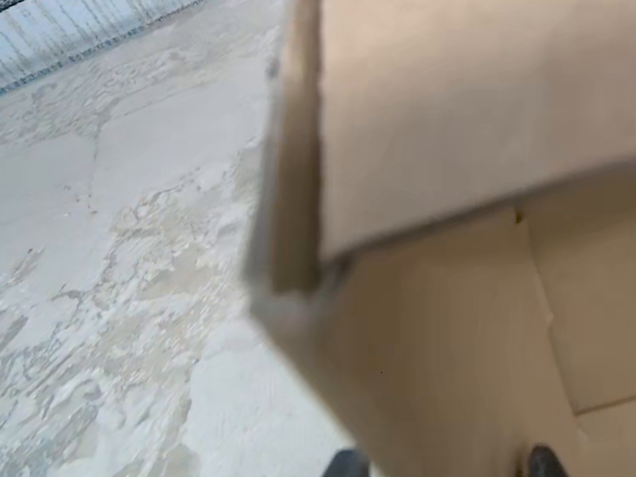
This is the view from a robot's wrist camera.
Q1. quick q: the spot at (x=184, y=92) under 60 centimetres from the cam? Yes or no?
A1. Yes.

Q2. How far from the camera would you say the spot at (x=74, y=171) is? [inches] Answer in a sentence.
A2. Measured from the camera, the spot at (x=74, y=171) is 15.5 inches away.

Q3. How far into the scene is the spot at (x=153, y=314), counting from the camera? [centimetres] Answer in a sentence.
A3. The estimated depth of the spot at (x=153, y=314) from the camera is 27.6 centimetres.

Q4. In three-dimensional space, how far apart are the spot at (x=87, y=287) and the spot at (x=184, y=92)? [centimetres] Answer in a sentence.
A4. The spot at (x=87, y=287) and the spot at (x=184, y=92) sit about 14.6 centimetres from each other.

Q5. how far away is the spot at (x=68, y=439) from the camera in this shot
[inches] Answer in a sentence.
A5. The spot at (x=68, y=439) has a depth from the camera of 10.0 inches.

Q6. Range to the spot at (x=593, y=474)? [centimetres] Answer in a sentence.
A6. The depth of the spot at (x=593, y=474) is 14.2 centimetres.

